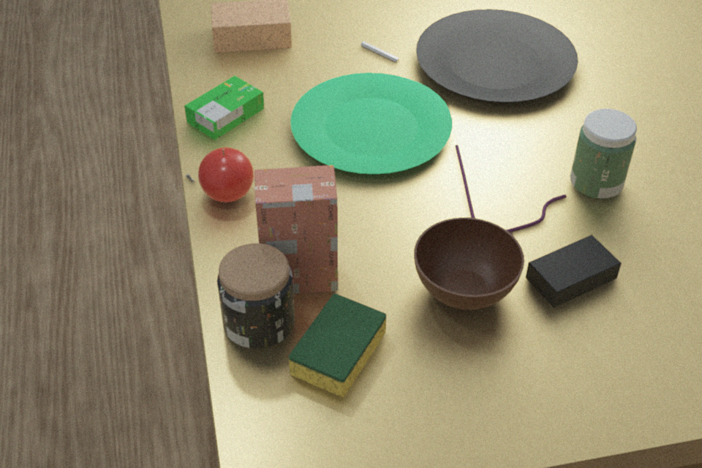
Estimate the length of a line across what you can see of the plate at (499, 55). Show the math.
Actual span ≈ 26.3 cm
Endpoints: (417, 55), (577, 55)
Span in pixels = 577 - 417 = 160 px
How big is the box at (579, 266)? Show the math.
Actual span ≈ 11.0 cm
Endpoints: (535, 287), (610, 253)
Span in pixels = √((610 - 535)² + (287 - 253)²) = 82 px
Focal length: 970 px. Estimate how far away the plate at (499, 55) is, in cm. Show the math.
Depth = focal length · actual span / span in pixels = 970 · 26.3 / 160 = 159.4 cm
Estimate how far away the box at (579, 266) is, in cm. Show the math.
Depth = focal length · actual span / span in pixels = 970 · 11.0 / 82 = 130.1 cm
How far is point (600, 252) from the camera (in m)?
1.267
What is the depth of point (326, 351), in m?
1.144
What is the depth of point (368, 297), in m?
1.250
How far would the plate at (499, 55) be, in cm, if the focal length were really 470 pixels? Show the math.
Depth = focal length · actual span / span in pixels = 470 · 26.3 / 160 = 77.3 cm
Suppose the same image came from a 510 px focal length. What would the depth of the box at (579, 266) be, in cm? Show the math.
Depth = focal length · actual span / span in pixels = 510 · 11.0 / 82 = 68.4 cm
